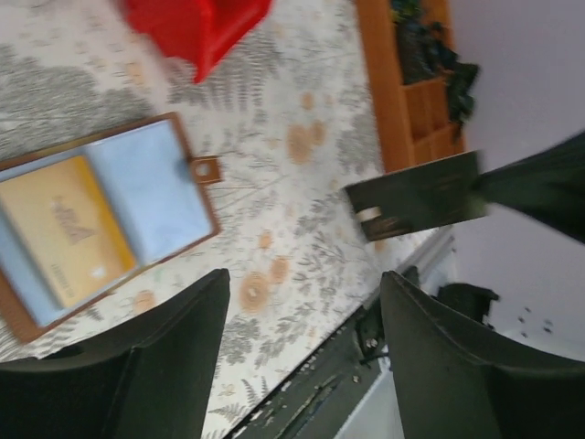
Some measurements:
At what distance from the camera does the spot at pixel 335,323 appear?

499 millimetres

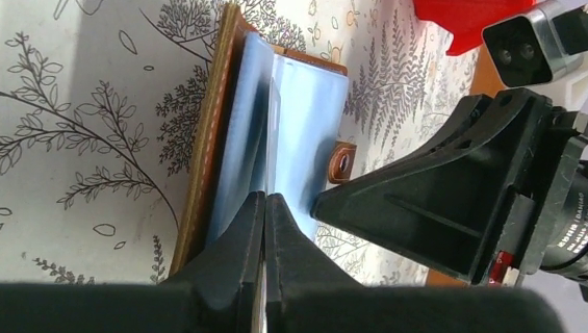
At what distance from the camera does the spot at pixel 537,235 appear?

208 millimetres

